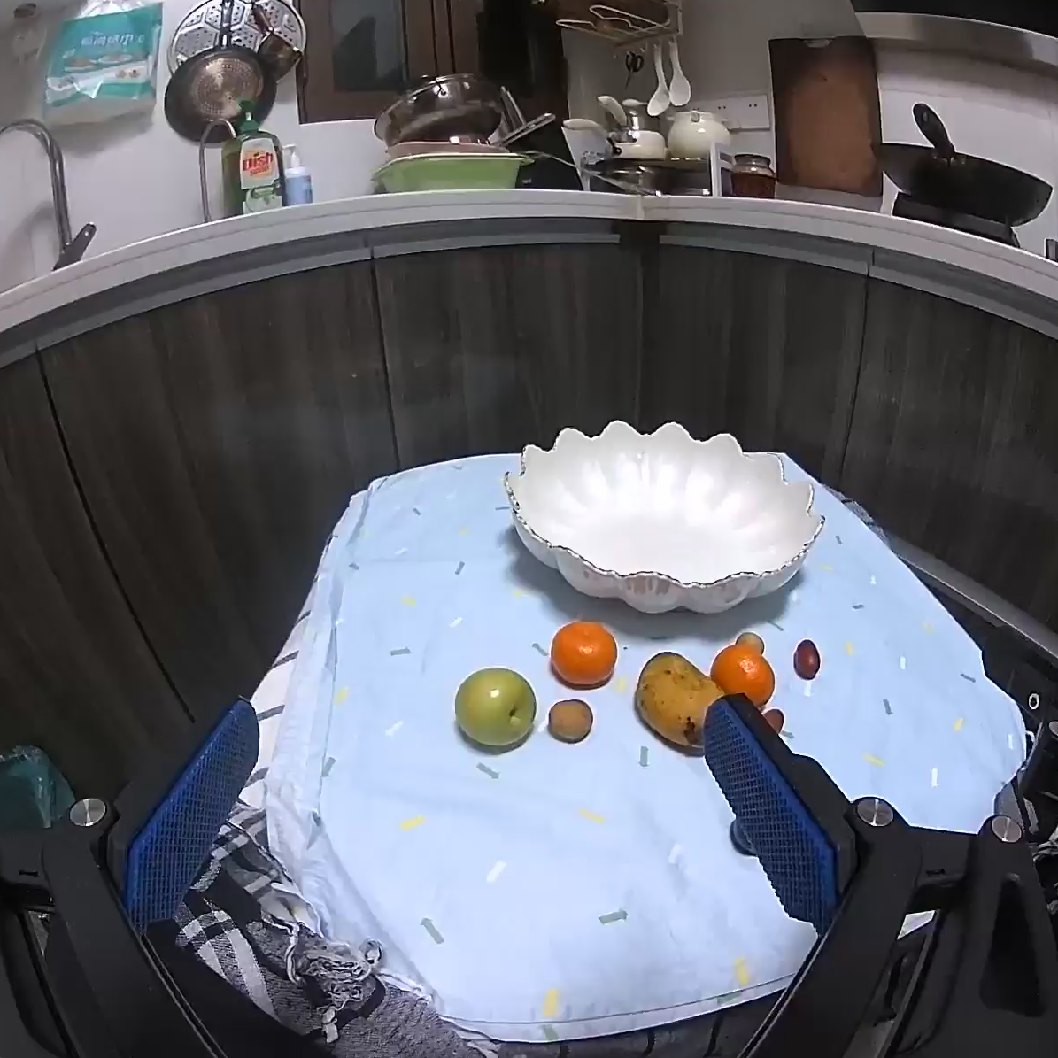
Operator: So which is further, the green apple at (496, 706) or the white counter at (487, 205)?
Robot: the white counter
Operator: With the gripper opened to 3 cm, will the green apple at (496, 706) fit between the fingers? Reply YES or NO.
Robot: NO
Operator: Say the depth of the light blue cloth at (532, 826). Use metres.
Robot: 0.268 m
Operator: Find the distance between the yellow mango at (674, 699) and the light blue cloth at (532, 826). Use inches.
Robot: 4.4 in
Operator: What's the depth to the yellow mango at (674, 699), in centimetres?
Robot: 30.1 cm
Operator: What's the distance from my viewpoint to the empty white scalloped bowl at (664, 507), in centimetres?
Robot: 54.1 cm
